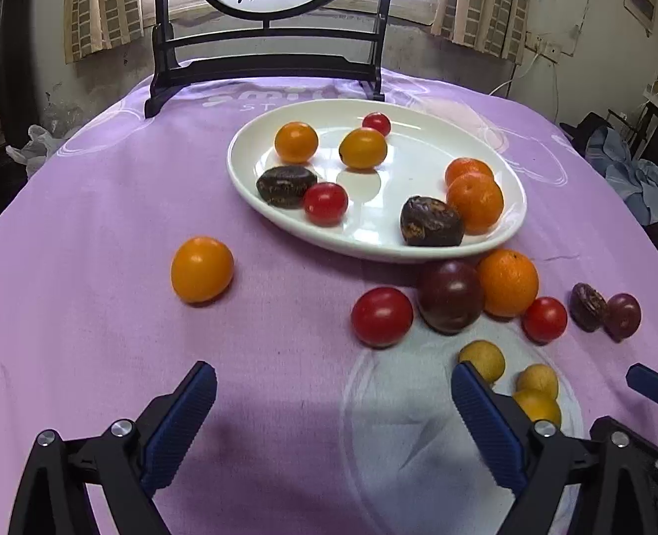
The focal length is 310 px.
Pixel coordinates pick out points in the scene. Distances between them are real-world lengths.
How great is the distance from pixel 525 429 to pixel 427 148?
300 mm

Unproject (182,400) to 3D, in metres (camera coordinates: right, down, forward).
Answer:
(-0.048, 0.042, 0.084)

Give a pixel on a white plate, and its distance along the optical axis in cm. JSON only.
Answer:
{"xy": [437, 249], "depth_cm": 15.7}

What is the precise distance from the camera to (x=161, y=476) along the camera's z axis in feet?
0.192

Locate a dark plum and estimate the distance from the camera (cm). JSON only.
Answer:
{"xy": [450, 296], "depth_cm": 14.9}

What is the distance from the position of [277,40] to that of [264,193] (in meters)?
0.973

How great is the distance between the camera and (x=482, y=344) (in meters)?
0.141

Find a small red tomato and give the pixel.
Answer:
[376, 123]

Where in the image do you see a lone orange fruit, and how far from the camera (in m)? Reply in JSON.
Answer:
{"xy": [202, 269], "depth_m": 0.153}

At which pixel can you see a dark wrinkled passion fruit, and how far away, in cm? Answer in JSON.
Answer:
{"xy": [430, 222], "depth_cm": 18.3}

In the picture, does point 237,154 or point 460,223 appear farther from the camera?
point 237,154

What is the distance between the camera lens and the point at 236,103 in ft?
1.166

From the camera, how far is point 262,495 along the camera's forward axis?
4.11 inches

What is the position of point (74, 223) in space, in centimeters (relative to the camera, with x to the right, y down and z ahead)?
(-22.4, -4.2, 19.7)

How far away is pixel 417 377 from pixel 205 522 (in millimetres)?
130

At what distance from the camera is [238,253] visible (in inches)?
7.61

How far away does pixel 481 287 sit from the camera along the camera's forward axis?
0.154 m

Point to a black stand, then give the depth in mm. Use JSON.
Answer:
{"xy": [263, 55], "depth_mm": 384}

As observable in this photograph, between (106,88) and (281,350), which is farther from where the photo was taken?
(106,88)

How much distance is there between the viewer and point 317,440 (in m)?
0.124

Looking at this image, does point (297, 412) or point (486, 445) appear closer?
point (486, 445)

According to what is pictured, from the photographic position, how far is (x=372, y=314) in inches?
5.79

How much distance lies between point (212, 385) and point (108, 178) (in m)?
0.258
